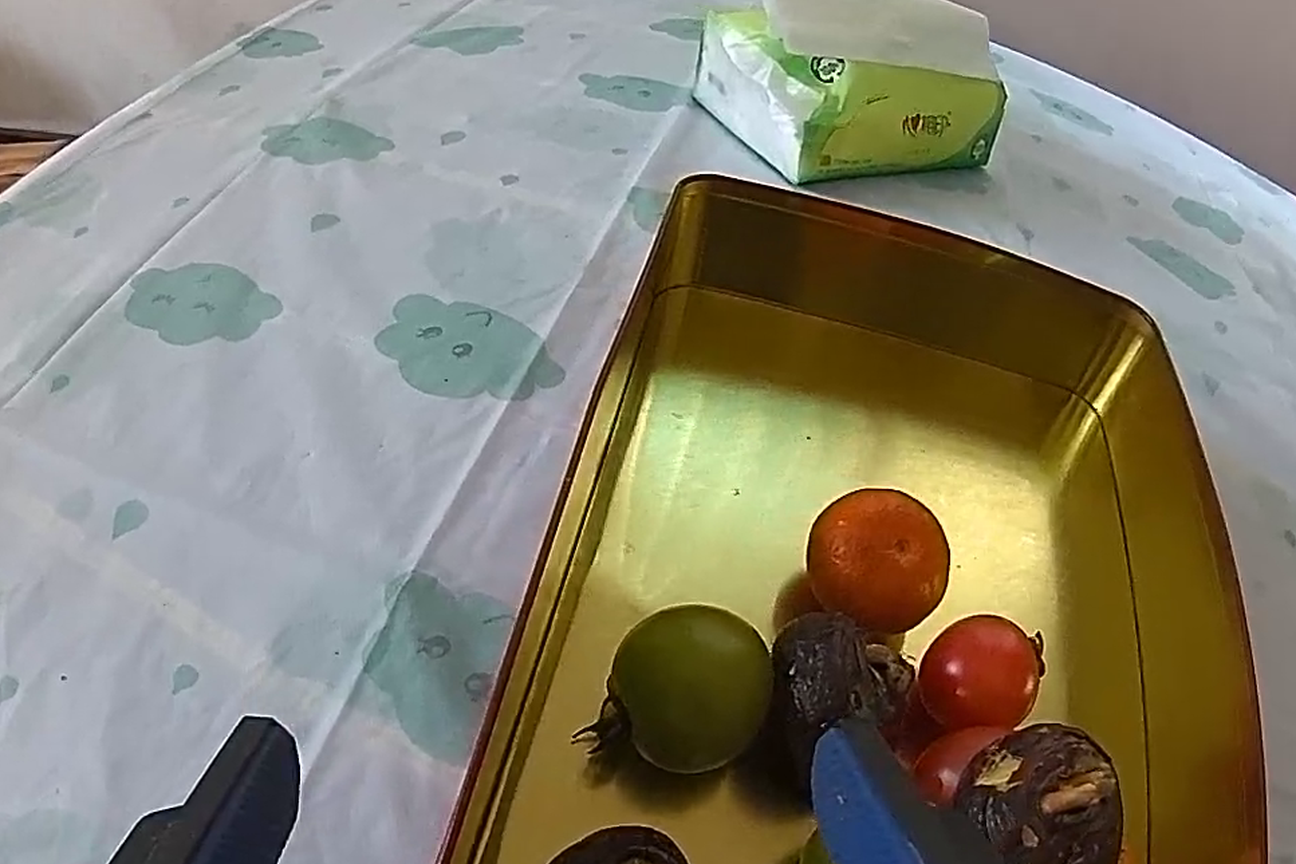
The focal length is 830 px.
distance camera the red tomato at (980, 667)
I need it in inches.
Close to 6.9 in.
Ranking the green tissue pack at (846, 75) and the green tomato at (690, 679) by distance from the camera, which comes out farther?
It would be the green tissue pack.
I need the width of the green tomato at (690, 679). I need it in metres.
About 0.034 m, judging by the image.
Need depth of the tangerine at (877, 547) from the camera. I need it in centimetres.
It's roughly 19.1 cm from the lens.
